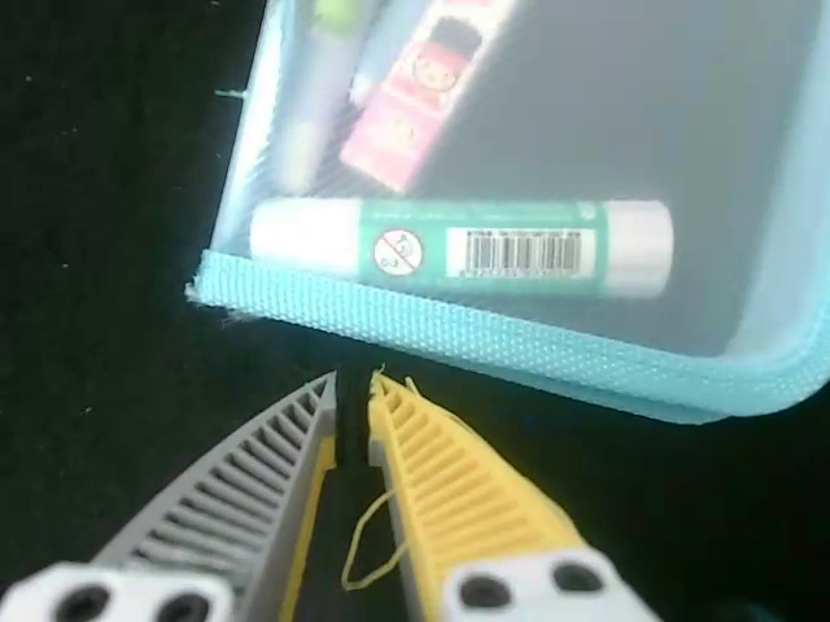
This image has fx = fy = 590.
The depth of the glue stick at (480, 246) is 12 cm.
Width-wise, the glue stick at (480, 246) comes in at 2 cm.
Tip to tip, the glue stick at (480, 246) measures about 9 cm.
